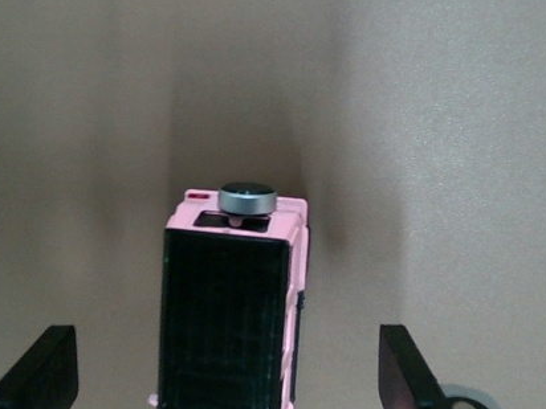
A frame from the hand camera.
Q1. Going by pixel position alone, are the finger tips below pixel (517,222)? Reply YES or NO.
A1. YES.

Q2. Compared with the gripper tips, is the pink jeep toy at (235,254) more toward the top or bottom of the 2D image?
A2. Top.

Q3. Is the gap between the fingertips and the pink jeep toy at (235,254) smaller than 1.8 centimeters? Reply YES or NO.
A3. NO.

